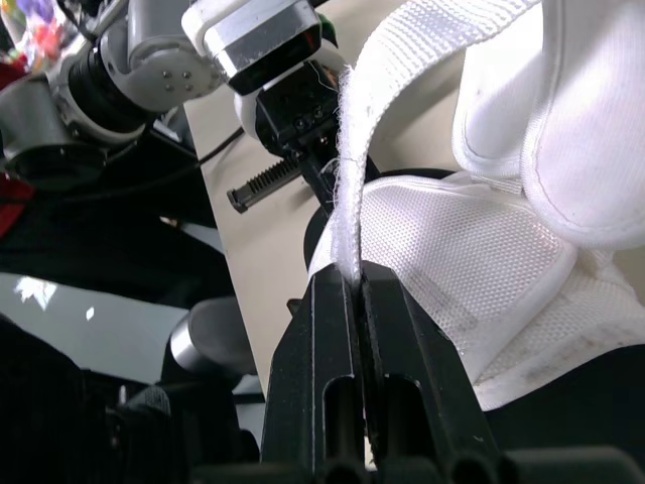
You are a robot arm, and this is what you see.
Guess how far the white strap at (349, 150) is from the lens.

0.083 m

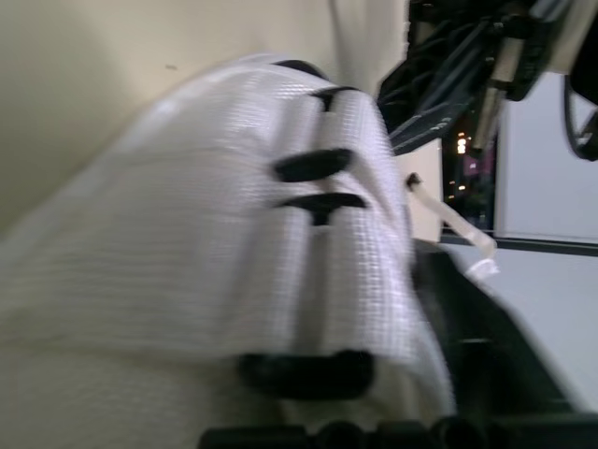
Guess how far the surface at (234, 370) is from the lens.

0.063 m

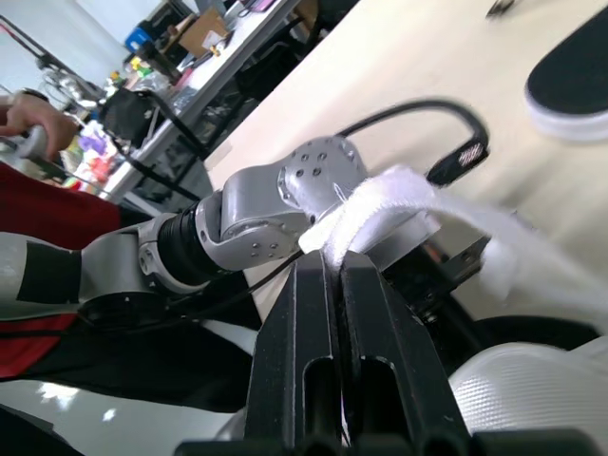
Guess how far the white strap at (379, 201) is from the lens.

0.098 m

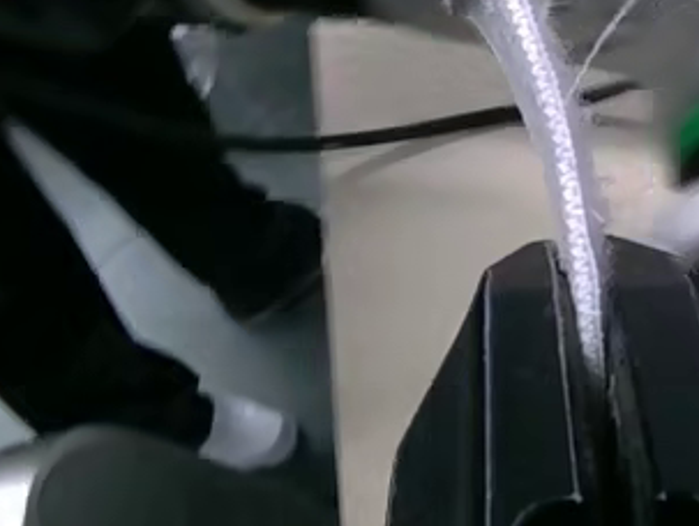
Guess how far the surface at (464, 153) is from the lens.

0.283 m

